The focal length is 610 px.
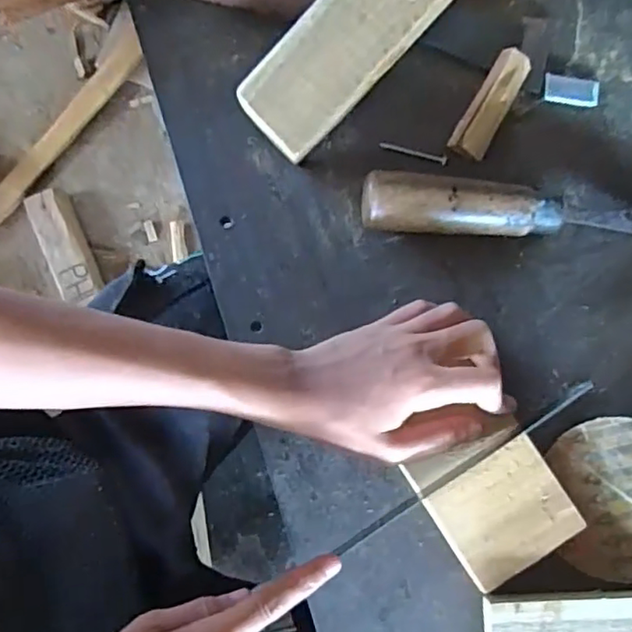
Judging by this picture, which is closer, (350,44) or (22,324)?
(22,324)

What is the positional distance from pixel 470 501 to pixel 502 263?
0.149 metres

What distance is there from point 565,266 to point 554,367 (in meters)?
0.064

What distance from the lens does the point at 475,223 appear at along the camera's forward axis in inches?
14.61

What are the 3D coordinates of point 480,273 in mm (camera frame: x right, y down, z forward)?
(103, -25, 387)

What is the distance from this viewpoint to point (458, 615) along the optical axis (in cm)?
33.1

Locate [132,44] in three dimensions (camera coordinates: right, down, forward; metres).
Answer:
(-0.353, -0.515, 1.299)

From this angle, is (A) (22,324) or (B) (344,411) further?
(B) (344,411)

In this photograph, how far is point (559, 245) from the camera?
1.267 ft

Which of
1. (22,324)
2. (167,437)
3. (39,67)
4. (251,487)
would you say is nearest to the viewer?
(22,324)

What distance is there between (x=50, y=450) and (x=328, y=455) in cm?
16.3

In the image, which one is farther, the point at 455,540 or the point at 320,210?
the point at 320,210

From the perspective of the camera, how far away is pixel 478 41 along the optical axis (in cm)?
42.3

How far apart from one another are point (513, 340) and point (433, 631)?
0.592 feet

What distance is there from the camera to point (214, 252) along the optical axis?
15.72 inches

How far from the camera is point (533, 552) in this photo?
32.2 centimetres

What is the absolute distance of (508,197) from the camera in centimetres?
36.6

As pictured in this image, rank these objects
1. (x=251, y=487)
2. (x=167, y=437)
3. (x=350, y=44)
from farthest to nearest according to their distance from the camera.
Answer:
(x=251, y=487) → (x=167, y=437) → (x=350, y=44)

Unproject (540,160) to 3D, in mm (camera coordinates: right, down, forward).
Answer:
(146, -97, 412)

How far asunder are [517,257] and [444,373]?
112mm

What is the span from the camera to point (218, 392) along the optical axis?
311 millimetres

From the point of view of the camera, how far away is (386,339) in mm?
338

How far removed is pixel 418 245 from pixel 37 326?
0.223m
